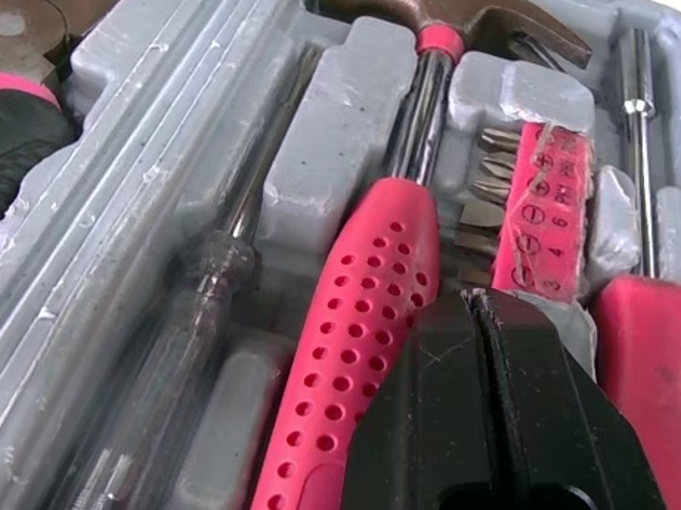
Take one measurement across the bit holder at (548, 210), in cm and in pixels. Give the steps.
Physical size ≈ 1.7 cm
Edges: (506, 204), (585, 217)
Apparent size = √((585 - 506)² + (217 - 204)²) = 80 px
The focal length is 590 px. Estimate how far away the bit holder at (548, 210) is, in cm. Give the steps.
Distance = focal length × physical size / apparent size = 590 × 1.7 / 80 = 12.5 cm
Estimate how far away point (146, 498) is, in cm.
8.0
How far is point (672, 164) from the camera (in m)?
0.140
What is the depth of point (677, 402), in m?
0.098
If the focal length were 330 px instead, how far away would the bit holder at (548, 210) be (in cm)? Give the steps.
Distance = focal length × physical size / apparent size = 330 × 1.7 / 80 = 7.0 cm
